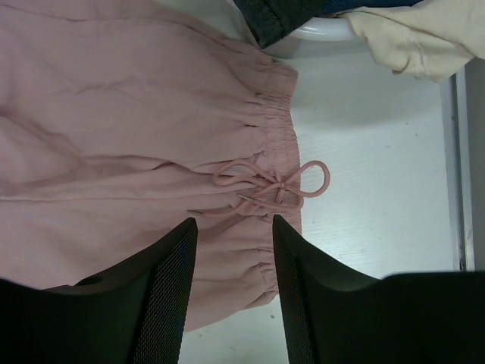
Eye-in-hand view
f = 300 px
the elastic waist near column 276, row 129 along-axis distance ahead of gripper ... 6 inches
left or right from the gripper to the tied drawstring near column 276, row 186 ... Right
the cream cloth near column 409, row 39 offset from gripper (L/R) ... 4 inches to the right
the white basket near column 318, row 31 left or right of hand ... Right
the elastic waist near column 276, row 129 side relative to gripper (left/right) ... Right
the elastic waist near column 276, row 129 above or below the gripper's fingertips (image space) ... Above
